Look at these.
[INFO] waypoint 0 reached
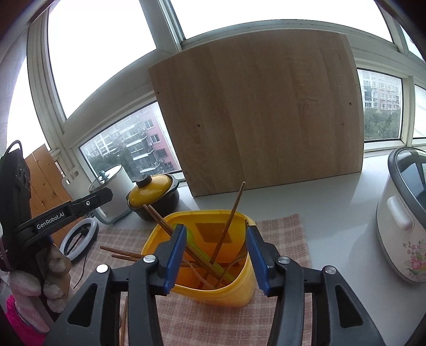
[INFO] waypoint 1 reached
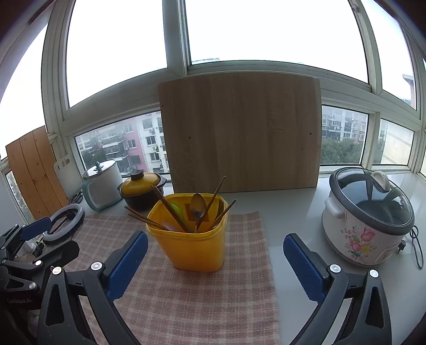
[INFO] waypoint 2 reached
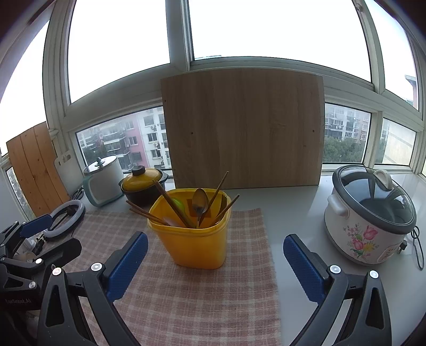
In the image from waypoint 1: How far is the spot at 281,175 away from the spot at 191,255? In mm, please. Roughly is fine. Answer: 421 mm.
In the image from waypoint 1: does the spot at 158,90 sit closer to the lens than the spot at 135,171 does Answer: Yes.
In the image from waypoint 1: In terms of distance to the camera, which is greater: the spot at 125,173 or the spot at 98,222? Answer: The spot at 125,173.
